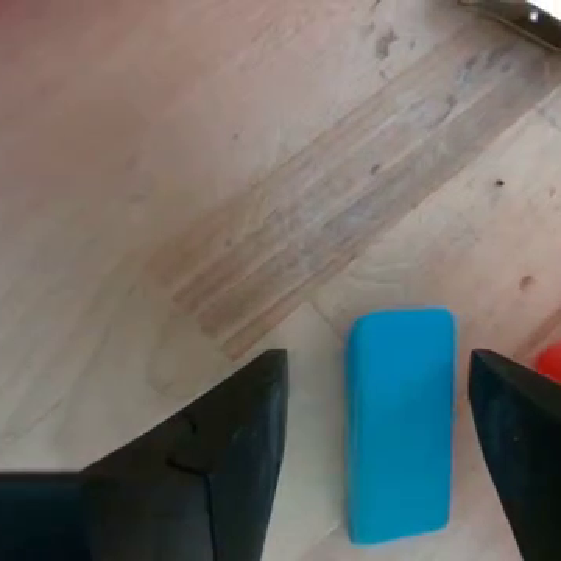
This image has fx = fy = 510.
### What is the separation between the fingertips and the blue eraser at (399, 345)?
1.1 centimetres

